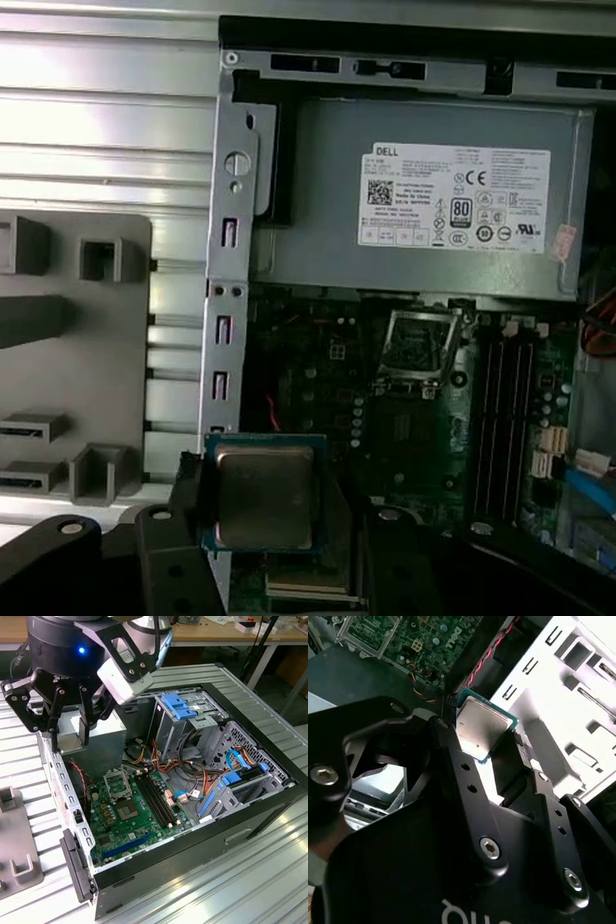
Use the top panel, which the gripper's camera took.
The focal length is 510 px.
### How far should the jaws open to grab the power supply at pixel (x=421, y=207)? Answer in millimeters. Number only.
78

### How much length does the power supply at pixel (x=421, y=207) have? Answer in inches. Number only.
4.7

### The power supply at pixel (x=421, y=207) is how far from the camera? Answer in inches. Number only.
8.3

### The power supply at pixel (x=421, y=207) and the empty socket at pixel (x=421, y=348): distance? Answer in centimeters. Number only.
16.6

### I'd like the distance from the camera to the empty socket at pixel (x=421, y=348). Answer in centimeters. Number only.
35.4

